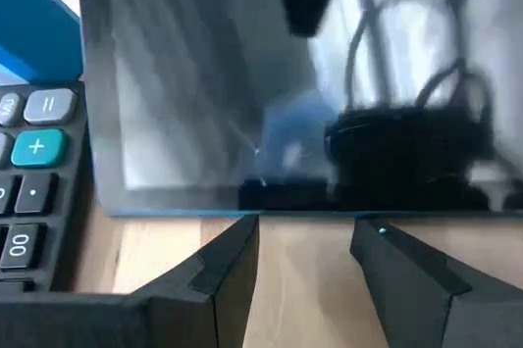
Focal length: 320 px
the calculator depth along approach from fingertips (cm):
3.5
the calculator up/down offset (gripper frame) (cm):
up: 1.6
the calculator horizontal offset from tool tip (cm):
left: 12.0
